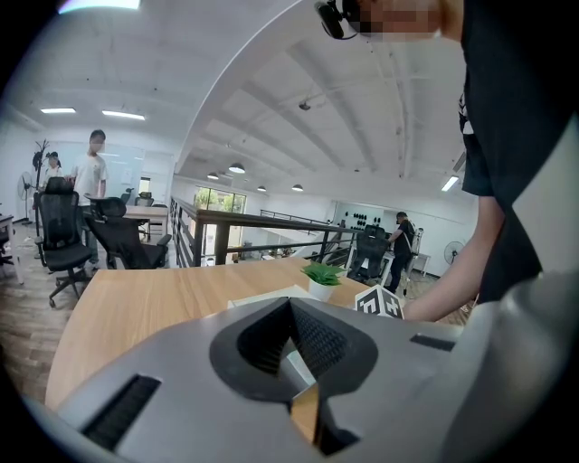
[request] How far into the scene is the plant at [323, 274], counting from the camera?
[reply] Roughly 52 cm
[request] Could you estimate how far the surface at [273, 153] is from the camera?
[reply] Roughly 548 cm
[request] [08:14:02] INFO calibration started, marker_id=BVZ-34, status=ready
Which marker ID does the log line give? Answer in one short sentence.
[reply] The marker ID in the log line is BVZ-34.
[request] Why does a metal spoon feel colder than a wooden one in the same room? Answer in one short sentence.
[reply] Metal conducts heat away from your skin faster than wood does.
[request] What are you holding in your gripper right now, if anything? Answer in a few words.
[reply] Nothing, as far as can be seen
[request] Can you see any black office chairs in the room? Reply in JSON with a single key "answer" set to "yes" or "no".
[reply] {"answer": "yes"}
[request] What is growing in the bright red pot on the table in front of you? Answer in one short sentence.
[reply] The pot on the table is white, not red, and it has a small green leafy plant in it.
